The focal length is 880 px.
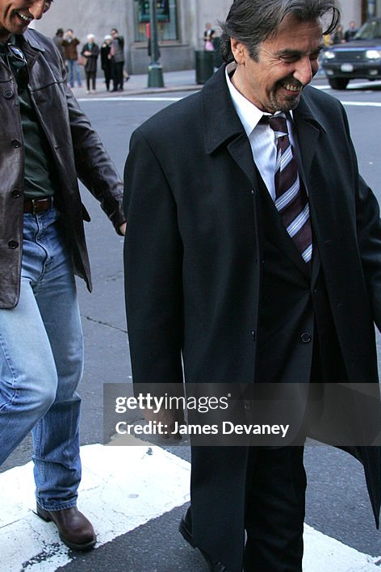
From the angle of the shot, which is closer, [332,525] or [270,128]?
[270,128]

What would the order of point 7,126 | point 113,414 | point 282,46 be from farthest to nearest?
point 113,414 → point 7,126 → point 282,46

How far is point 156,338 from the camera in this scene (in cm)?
236

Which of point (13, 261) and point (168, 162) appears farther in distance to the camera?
point (13, 261)

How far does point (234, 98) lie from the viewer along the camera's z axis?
228 centimetres

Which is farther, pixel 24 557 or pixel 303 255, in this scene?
pixel 24 557

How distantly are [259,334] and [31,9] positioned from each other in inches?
47.6

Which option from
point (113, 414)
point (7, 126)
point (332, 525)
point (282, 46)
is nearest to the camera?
point (282, 46)

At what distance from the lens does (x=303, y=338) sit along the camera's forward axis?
2320 mm

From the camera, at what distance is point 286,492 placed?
2.31m

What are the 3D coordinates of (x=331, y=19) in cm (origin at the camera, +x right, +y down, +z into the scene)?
(35, -67, 222)

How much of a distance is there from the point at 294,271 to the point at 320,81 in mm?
23372

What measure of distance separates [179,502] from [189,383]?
3.78 ft

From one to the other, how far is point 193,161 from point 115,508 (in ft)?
5.42

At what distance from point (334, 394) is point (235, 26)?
103 centimetres

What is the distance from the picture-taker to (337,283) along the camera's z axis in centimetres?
232

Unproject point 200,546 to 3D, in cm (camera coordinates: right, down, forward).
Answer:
(3, 72, 244)

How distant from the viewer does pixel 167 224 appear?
2287mm

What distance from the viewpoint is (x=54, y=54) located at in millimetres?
3045

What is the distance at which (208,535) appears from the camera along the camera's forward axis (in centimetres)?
239

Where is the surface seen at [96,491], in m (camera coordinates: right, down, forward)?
(-0.37, 0.82, 3.49)

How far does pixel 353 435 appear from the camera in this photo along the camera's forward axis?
2518 millimetres

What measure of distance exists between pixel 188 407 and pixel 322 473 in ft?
4.78
